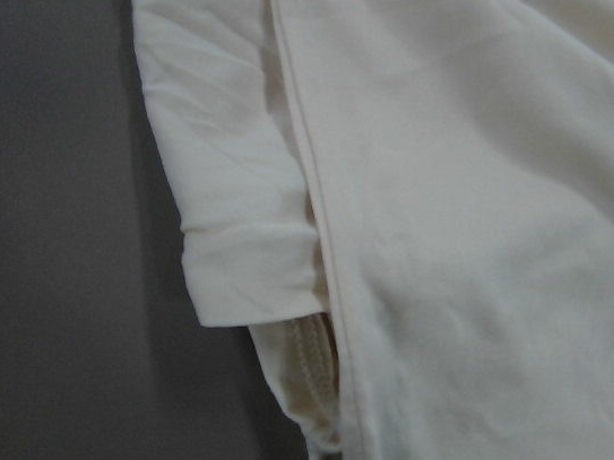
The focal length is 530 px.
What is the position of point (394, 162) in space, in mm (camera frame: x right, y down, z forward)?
(31, -24, 184)

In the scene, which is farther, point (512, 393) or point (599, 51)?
point (599, 51)

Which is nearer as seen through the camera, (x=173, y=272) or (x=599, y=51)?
(x=173, y=272)

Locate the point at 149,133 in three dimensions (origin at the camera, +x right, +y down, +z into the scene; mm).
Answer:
(-51, -31, 174)

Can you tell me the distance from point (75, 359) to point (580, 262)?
0.172m

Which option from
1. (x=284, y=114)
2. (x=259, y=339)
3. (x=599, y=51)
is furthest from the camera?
(x=599, y=51)

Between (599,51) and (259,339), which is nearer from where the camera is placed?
(259,339)

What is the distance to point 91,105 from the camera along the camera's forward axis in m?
0.172

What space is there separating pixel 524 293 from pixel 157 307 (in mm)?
120

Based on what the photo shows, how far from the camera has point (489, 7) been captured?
19.7cm

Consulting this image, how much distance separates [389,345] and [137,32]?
12.9cm

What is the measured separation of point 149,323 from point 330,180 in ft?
0.239

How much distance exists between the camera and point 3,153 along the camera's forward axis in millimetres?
166

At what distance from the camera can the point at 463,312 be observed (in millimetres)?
163

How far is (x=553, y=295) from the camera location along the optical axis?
0.181 meters

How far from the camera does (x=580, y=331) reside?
7.15 inches

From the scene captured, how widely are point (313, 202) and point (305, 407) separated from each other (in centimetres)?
6.2

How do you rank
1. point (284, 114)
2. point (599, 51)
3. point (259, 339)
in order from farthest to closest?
point (599, 51)
point (284, 114)
point (259, 339)

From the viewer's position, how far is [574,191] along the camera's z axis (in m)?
0.192

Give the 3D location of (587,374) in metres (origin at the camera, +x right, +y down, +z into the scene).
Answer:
(0.098, 0.051, 0.179)

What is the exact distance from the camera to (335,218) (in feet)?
0.539

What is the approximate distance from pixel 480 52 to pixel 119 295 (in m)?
0.154

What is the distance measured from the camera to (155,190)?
6.74 inches
